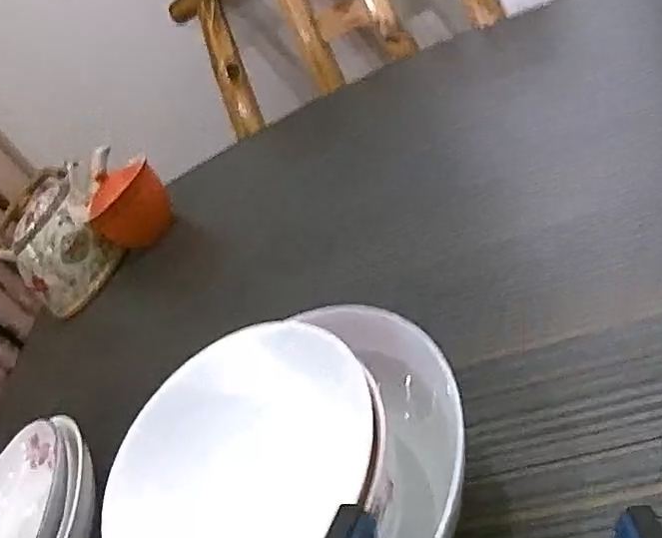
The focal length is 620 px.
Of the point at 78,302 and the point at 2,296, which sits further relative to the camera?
the point at 2,296

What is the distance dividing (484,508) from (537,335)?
80mm

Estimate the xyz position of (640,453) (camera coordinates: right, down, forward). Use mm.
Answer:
(107, 64, 189)

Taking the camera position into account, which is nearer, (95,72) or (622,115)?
(622,115)

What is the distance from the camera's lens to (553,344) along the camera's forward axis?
24.5cm

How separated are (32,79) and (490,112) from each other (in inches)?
32.43

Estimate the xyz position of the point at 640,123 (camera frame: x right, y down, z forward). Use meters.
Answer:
(0.169, -0.088, 0.311)

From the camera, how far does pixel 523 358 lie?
24.9 cm

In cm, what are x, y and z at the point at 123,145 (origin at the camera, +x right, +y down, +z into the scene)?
(-35.1, -20.8, 97.3)

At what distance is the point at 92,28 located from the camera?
2.712ft

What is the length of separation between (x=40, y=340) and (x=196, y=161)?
41.3cm

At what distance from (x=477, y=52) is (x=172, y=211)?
0.33 meters

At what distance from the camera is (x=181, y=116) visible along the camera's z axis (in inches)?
35.91

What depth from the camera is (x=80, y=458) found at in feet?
1.13

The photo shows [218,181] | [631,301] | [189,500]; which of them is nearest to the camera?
[189,500]

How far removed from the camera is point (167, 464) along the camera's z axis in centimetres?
22.0

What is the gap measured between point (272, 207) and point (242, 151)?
0.16 meters

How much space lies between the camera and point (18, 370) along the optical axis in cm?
64.3

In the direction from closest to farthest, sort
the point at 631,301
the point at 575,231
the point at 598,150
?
the point at 631,301 → the point at 575,231 → the point at 598,150

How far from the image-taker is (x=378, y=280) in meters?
0.34

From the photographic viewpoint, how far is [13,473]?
0.41 m

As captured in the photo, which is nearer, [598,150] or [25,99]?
[598,150]

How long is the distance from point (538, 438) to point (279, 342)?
0.10m
